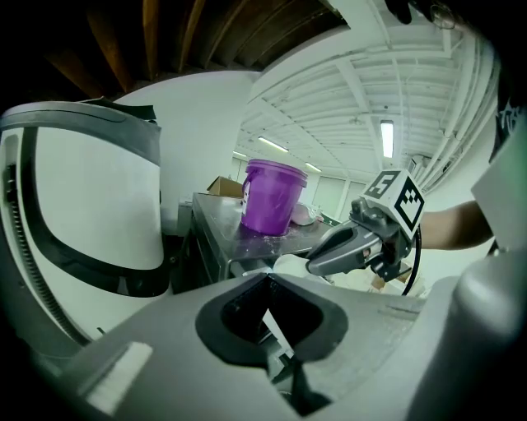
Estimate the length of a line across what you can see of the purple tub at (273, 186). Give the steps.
Actual size ≈ 13.2 cm
Opposite edges: (243, 191), (295, 204)
Size in pixels = √((295 − 243)² + (204 − 191)²) = 54 px
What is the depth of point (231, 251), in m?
0.188
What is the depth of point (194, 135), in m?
1.182
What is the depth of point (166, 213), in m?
1.278
